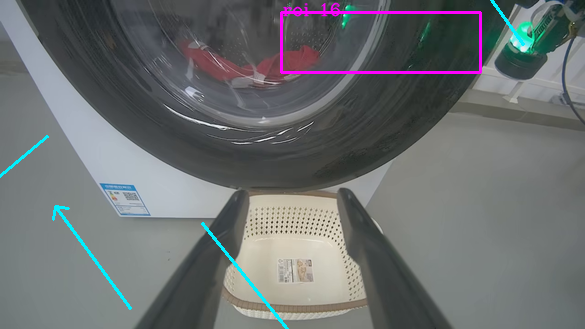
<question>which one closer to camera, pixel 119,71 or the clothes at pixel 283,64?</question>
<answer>Pixel 119,71</answer>
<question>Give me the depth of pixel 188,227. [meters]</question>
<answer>About 0.564 m</answer>
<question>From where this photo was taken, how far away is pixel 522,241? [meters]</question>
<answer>About 0.678 m</answer>
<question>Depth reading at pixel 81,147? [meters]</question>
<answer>About 0.383 m</answer>
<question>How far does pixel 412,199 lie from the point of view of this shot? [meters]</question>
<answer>About 0.751 m</answer>
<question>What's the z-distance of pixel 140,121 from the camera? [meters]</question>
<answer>About 0.325 m</answer>
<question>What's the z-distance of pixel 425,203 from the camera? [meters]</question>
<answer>About 0.747 m</answer>
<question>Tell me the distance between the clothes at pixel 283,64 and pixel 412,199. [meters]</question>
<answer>About 0.618 m</answer>
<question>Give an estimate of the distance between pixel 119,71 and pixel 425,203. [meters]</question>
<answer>About 0.849 m</answer>
